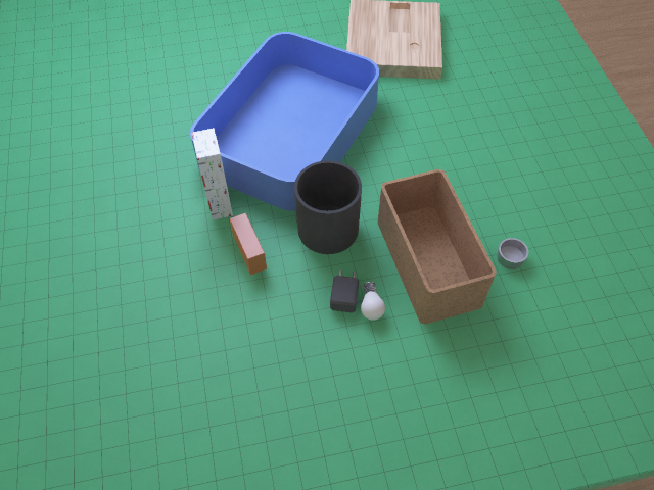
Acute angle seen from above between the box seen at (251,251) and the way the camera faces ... 24 degrees
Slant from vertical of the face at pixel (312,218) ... 0 degrees
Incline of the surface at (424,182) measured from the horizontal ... 90 degrees
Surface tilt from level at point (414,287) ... 90 degrees
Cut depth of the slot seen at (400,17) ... 13 mm
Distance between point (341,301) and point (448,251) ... 183 mm
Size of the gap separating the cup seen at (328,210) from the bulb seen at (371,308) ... 71 mm
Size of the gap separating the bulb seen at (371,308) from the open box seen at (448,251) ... 41 mm
